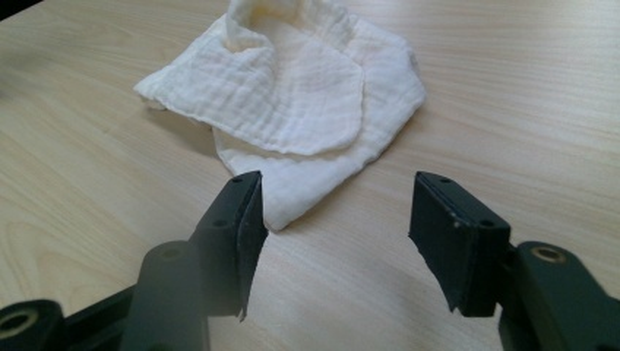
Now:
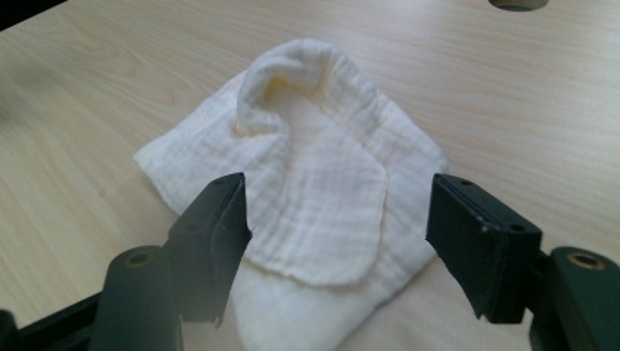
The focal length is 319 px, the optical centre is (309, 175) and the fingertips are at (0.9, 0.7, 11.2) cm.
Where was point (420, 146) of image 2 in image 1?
[388, 41]
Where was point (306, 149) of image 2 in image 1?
[290, 64]
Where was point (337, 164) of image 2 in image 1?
[319, 67]
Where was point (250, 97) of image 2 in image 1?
[237, 15]
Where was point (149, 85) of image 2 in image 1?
[139, 49]
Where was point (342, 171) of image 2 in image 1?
[324, 72]
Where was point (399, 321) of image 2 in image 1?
[386, 173]
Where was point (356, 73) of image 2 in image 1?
out of view
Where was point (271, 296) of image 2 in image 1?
[271, 167]
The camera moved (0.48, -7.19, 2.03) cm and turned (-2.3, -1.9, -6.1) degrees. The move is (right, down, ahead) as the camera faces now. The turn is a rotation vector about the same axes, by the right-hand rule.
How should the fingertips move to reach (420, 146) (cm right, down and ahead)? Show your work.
Same point in image 1: (388, 41)
Lens distortion: small
Without the rotation = (388, 41) rotated by (2.3, 1.9, 6.1) degrees = (416, 34)
Disparity in y = 34 − 146 = -112 px
Pixels from centre = 34 − 175 = -141 px
Depth = (focal length × move down − pixels from centre × move ahead) / disparity = (319 × (-7.19) − (-141) × 2.03) / (-112) = (-2293.61 − (-286.23)) / (-112) = -2007.38 / (-112) = 17.9 cm
Right of the camera = (x − centre x) × depth / focal length = (420 − 309) × 17.9 / 319 = 6.2 cm
Down from the camera = (y − centre y) × depth / focal length = (146 − 175) × 17.9 / 319 = -1.6 cm
From the fingertips = (right, down, depth) − fingertips = (6.2, -1.6, 17.9) − (0.9, 0.7, 11.2) = (5.3, -2.3, 6.7) cm
Would the fingertips close on that exact spot? no
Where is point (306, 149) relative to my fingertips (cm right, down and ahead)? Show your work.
Same point in image 1: (290, 64)
Lens distortion: small
Without the rotation = (290, 64) rotated by (2.3, 1.9, 6.1) degrees = (313, 49)
Disparity in y = 49 − 149 = -100 px
Pixels from centre = 49 − 175 = -126 px
Depth = (focal length × move down − pixels from centre × move ahead) / disparity = (319 × (-7.19) − (-126) × 2.03) / (-100) = (-2293.61 − (-255.78)) / (-100) = -2037.83 / (-100) = 20.4 cm
Right of the camera = (x − centre x) × depth / focal length = (306 − 309) × 20.4 / 319 = -0.2 cm
Down from the camera = (y − centre y) × depth / focal length = (149 − 175) × 20.4 / 319 = -1.7 cm
From the fingertips = (right, down, depth) − fingertips = (-0.2, -1.7, 20.4) − (0.9, 0.7, 11.2) = (-1.1, -2.4, 9.2) cm
Would the fingertips close on that exact spot? no
